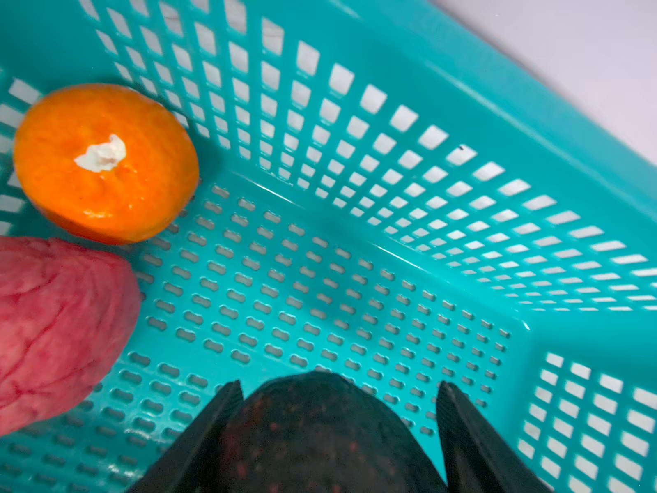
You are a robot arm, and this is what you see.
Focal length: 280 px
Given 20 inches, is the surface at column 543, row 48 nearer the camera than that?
Yep

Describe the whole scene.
A teal plastic basket with rows of holes is seen from above against a pale surface. An orange citrus fruit and a wrinkled pinkish-red rounded object sit at its left side. At the bottom edge, a dark rounded object with reddish specks sits between black gripper fingers.

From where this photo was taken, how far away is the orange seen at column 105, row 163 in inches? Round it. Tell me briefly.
Estimated at 4 inches.

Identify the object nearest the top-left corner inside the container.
It is an orange citrus fruit, like a mandarin, with a whitish patch on top.

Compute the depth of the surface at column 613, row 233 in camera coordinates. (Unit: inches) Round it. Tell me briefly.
About 3 inches from the camera.

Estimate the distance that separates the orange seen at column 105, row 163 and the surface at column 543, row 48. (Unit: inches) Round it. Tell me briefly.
Roughly 10 inches.

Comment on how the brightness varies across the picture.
The basket is brightly lit, while the gripper and the object between its fingers are quite dark.

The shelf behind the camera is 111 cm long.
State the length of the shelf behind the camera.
111 cm

